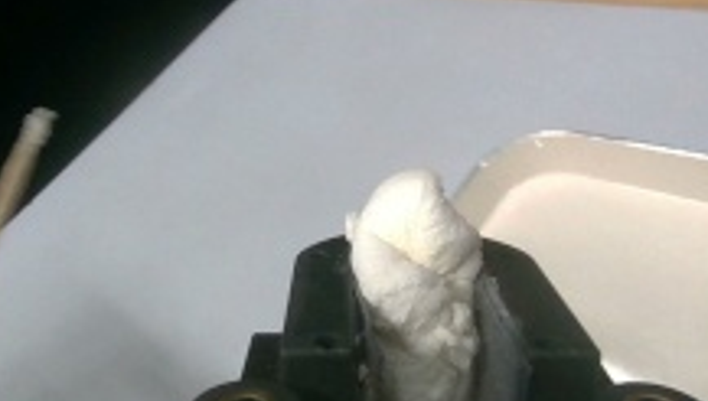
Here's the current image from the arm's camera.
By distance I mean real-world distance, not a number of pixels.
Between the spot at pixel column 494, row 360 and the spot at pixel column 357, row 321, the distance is 0.7 inches.
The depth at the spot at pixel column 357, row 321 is 3.3 inches.
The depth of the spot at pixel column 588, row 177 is 11.5 inches.
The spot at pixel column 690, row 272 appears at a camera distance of 9.7 inches.
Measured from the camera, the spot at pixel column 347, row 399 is 3.0 inches away.
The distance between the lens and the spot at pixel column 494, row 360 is 3.3 inches.
